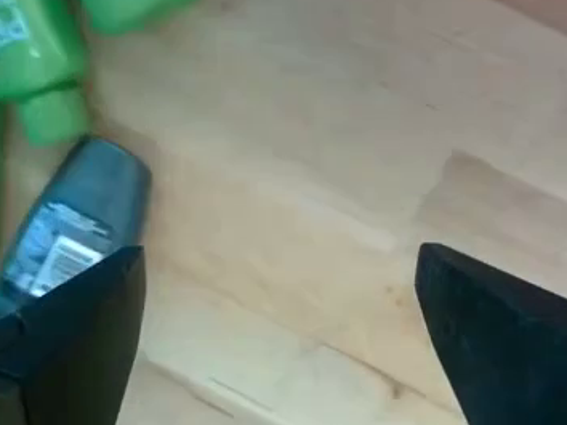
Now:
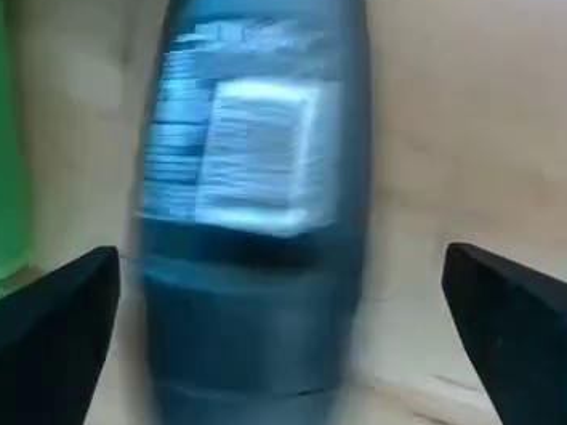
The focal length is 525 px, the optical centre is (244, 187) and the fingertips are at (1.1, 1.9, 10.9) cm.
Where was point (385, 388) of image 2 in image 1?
[179, 379]
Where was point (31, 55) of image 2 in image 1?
[9, 169]
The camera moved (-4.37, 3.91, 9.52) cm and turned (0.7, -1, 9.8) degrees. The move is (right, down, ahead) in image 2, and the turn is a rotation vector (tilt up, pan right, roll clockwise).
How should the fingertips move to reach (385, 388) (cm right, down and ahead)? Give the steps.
Match in image 1: (179, 379)
Lens distortion: small
Corrected for the turn = (179, 379) rotated by (-0.7, 1, -9.8) degrees = (222, 394)
Disparity in x = 222 - 385 = -163 px
Pixels from centre = 222 - 244 = -22 px
Depth = (focal length × move right - pixels from centre × move ahead) / disparity = (525 × (-4.37) - (-22) × 9.52) / (-163) = (-2294.25 - (-209.44)) / (-163) = -2084.81 / (-163) = 12.8 cm
Right of the camera = (x - centre x) × depth / focal length = (385 - 244) × 12.8 / 525 = 3.4 cm
Down from the camera = (y - centre y) × depth / focal length = (388 - 187) × 12.8 / 525 = 4.9 cm
Offset = (right, down, depth) - fingertips = (3.4, 4.9, 12.8) - (1.1, 1.9, 10.9) = (2.3, 3.0, 1.9) cm
If I closed now, would that point be between the fingertips? no
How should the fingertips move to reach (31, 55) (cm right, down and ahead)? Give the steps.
Match in image 1: (9, 169)
Lens distortion: small
Corrected for the turn = (9, 169) rotated by (-0.7, 1, -9.8) degrees = (21, 215)
Disparity in y = 215 - 55 = 160 px
Pixels from centre = 215 - 187 = 28 px
Depth = (focal length × move down - pixels from centre × move ahead) / disparity = (525 × 3.91 - 28 × 9.52) / 160 = (2052.75 - 266.56) / 160 = 1786.19 / 160 = 11.2 cm
Right of the camera = (x - centre x) × depth / focal length = (31 - 244) × 11.2 / 525 = -4.5 cm
Down from the camera = (y - centre y) × depth / focal length = (55 - 187) × 11.2 / 525 = -2.8 cm
Offset = (right, down, depth) - fingertips = (-4.5, -2.8, 11.2) - (1.1, 1.9, 10.9) = (-5.6, -4.7, 0.3) cm
If I closed now, would that point be between the fingertips? no
